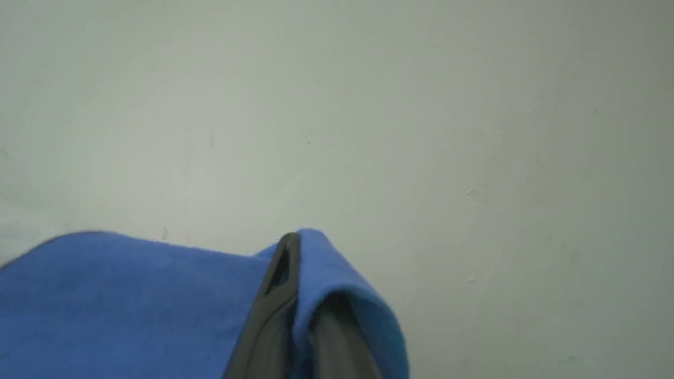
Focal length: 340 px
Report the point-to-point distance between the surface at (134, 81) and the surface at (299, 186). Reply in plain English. The estimated distance from the surface at (299, 186) to the surface at (134, 81) is 12.5 centimeters.
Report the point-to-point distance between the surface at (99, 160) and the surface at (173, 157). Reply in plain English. The estimated distance from the surface at (173, 157) to the surface at (99, 160) is 5.6 centimeters.
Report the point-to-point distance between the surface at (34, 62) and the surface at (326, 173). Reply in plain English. The estimated distance from the surface at (326, 173) to the surface at (34, 62) is 20.9 centimeters.
